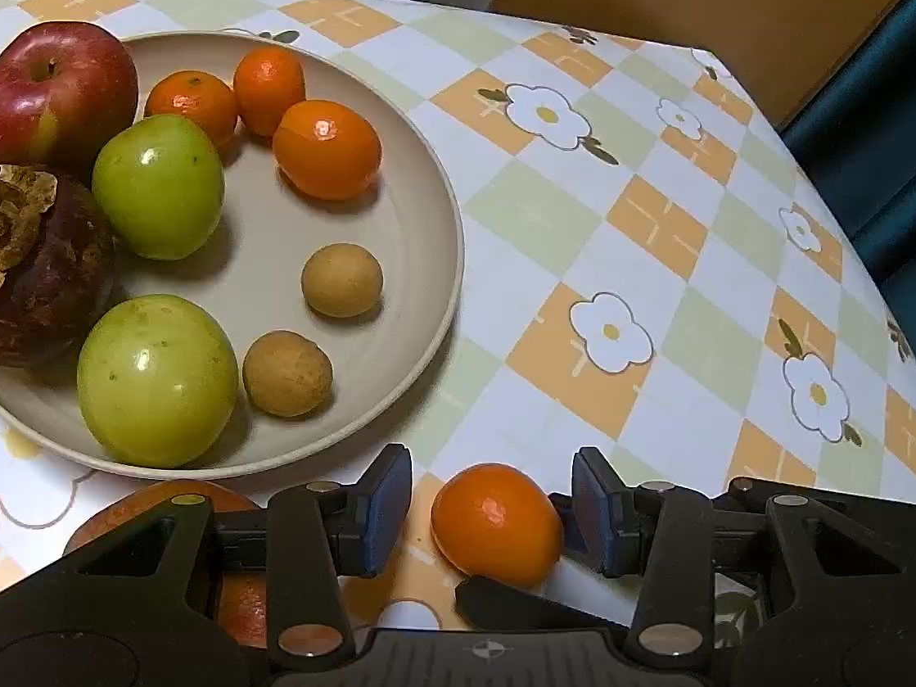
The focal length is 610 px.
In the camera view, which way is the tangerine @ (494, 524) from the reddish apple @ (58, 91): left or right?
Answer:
right
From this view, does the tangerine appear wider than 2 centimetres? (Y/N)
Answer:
Y
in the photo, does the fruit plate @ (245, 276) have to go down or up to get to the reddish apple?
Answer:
up
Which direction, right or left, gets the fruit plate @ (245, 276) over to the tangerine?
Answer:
right
